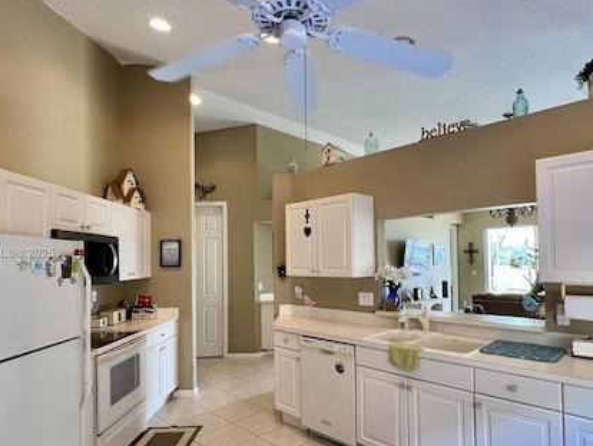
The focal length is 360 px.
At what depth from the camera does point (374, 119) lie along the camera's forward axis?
5.05 metres

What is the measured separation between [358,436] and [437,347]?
2.97 feet

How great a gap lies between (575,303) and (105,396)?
10.6 ft

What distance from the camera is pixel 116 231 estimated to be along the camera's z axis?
370 cm

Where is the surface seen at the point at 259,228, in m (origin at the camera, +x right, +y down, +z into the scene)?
(-0.53, 0.12, 5.76)

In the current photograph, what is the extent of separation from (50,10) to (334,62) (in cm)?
240

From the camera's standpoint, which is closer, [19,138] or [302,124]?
[19,138]

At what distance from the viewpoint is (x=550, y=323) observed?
2.19 metres

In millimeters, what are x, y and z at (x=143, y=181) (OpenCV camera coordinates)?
(-1689, -438, 4334)

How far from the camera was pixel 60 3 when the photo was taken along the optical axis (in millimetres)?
3286

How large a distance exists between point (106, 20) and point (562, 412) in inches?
172

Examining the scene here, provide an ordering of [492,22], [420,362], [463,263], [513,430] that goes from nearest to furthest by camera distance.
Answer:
[513,430] → [420,362] → [492,22] → [463,263]

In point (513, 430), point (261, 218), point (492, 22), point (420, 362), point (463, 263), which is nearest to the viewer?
point (513, 430)

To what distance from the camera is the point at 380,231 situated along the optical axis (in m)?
3.36

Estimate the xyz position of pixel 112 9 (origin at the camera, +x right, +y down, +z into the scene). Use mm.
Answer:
(-1450, -1689, 3236)

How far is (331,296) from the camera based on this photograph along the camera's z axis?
3.65 m

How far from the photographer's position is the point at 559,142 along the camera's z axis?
7.40 ft

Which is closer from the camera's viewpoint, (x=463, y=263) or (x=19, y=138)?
(x=19, y=138)

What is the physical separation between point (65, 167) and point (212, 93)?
1.89 metres

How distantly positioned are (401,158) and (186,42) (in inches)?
86.8

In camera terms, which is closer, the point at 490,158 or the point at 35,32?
the point at 490,158

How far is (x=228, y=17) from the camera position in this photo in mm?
3137

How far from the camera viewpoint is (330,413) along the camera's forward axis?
2.81 metres
